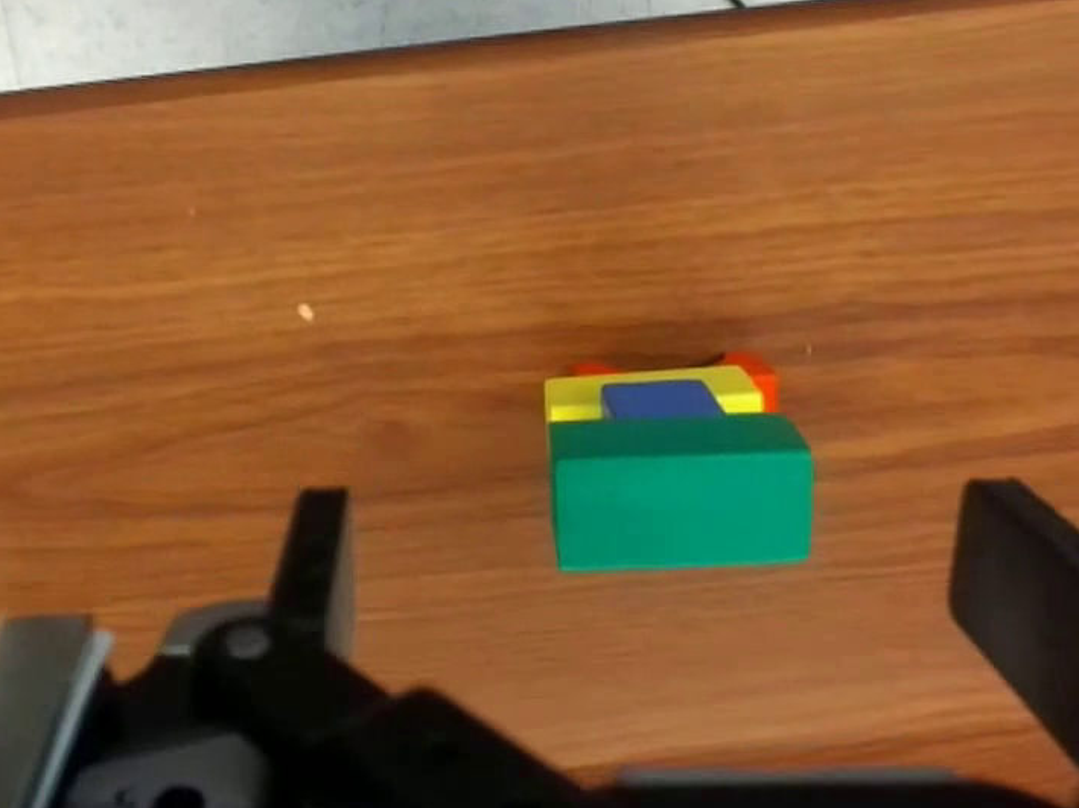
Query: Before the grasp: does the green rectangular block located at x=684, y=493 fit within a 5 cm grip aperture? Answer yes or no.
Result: yes
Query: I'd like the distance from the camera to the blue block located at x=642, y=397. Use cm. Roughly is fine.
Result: That's 31 cm.
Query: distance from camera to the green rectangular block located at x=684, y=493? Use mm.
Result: It's roughly 265 mm from the lens.
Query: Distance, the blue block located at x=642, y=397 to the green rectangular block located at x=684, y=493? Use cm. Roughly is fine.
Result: 5 cm or so.
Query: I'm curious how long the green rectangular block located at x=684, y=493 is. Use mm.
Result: About 61 mm.
